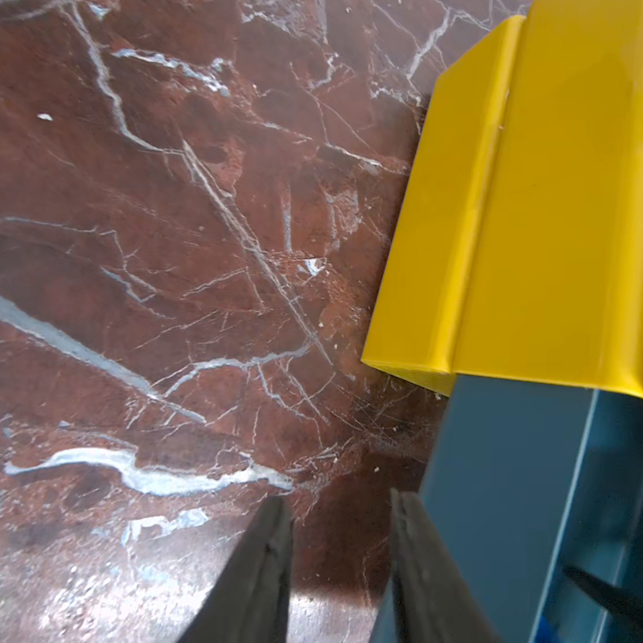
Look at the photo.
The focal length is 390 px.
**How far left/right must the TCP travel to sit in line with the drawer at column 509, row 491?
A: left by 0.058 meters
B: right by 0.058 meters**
B: right by 0.058 meters

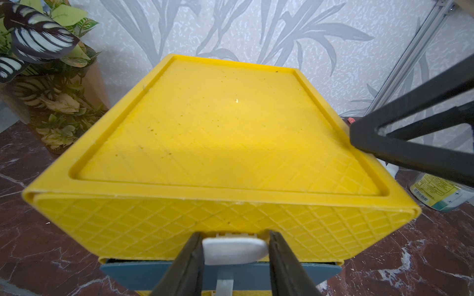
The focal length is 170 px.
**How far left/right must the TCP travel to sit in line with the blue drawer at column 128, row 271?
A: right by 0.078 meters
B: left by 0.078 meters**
B: left by 0.078 meters

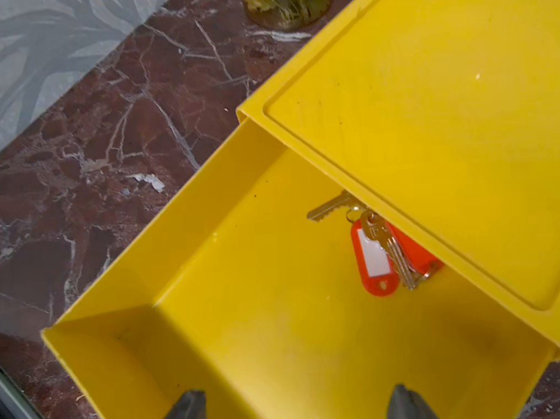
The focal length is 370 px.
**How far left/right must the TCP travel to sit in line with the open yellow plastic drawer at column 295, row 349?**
Left by 0.002 meters

